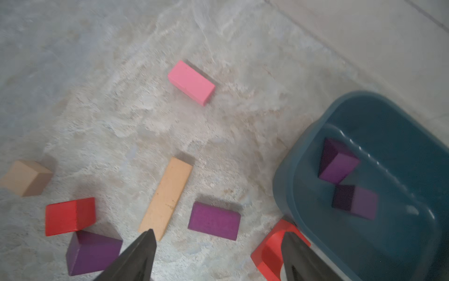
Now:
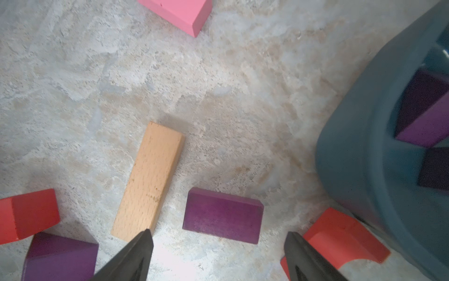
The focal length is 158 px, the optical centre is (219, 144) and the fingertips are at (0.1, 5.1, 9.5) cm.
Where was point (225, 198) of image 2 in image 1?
[216, 209]
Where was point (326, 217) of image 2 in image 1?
[278, 225]
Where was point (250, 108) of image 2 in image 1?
[234, 152]
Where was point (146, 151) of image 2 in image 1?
[168, 175]
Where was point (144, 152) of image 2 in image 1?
[167, 175]
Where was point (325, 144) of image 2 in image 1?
[275, 178]
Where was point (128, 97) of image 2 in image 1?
[156, 138]
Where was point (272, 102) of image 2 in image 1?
[248, 150]
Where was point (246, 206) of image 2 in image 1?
[230, 215]
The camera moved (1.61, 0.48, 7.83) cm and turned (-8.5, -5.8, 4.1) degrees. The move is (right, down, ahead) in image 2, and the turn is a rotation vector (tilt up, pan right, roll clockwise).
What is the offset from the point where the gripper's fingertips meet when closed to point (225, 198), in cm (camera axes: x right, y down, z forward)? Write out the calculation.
Same point in image 1: (216, 209)
Lens distortion: small, but non-square pixels can throw off triangulation
Estimated depth: about 12.3 cm
Right of the camera: about 0.4 cm
Down from the camera: about 3.9 cm
Offset = (right, down, depth) - fingertips = (0.4, 3.9, 12.3) - (0.1, 5.1, 9.5) = (0.3, -1.2, 2.8) cm
Would closing now pinch that exact spot? no
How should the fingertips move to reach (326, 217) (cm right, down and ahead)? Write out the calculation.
Same point in image 1: (278, 225)
Lens distortion: small
Corrected for the turn = (278, 225) rotated by (8.5, 5.8, -4.1) degrees = (298, 195)
Disparity in x = 298 - 326 = -28 px
Pixels from centre = 298 - 219 = 79 px
Depth = (focal length * move right - pixels from centre * move ahead) / disparity = (158 * 1.61 - 79 * 7.83) / (-28) = (254.38 - 618.57) / (-28) = -364.19 / (-28) = 13.0 cm
Right of the camera: about 8.8 cm
Down from the camera: about 5.6 cm
Offset = (right, down, depth) - fingertips = (8.8, 5.6, 13.0) - (0.1, 5.1, 9.5) = (8.7, 0.5, 3.5) cm
Would closing now pinch that exact spot? no
